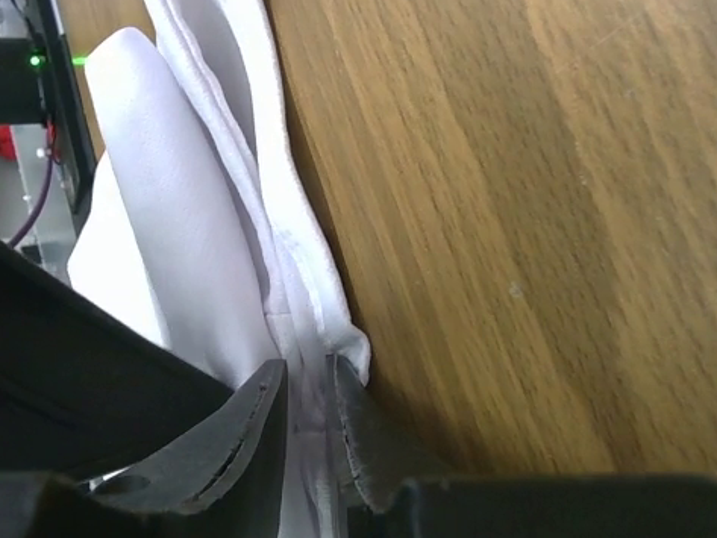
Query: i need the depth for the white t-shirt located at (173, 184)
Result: 15.9 cm
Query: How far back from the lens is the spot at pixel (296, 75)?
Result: 13.7 cm
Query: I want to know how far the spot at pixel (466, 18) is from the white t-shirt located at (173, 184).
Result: 9.4 cm
